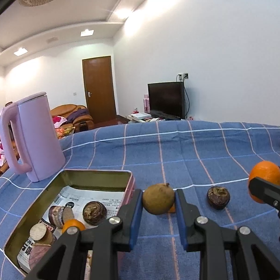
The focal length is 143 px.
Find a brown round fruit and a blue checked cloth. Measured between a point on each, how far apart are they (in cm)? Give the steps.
Brown round fruit: pixel (158, 198), depth ~ 10.4 cm
Blue checked cloth: pixel (209, 149), depth ~ 34.8 cm
Offset across the image ~ 13.9 cm
Depth offset = 34.8 - 10.4 = 24.4 cm
Total distance = sqrt(offset across the image**2 + depth offset**2) = sqrt(13.9**2 + 24.4**2) = 28.1 cm
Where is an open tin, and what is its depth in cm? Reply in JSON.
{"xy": [97, 176], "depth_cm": 22.5}
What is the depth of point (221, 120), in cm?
128.3
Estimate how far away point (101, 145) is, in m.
0.365
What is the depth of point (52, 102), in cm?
289.2
